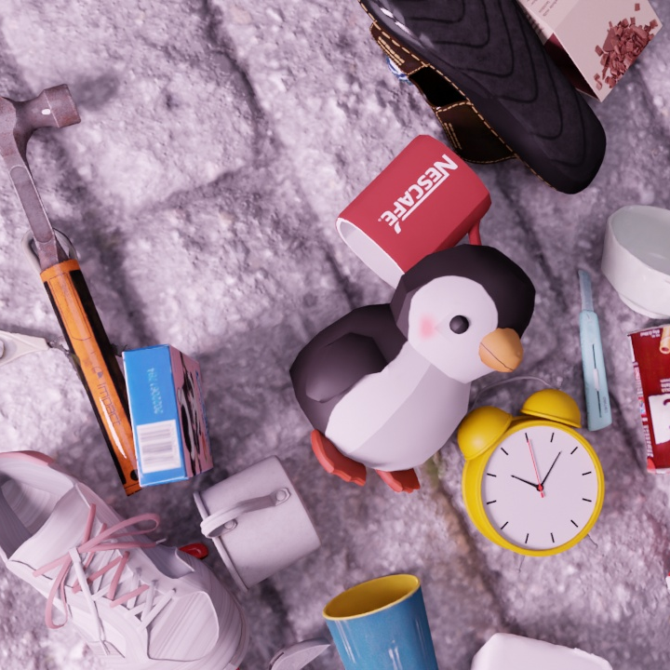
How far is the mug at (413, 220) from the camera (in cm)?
69.1
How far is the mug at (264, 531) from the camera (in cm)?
62.9
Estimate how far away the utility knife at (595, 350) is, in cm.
74.2
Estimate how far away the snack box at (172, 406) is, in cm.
60.6
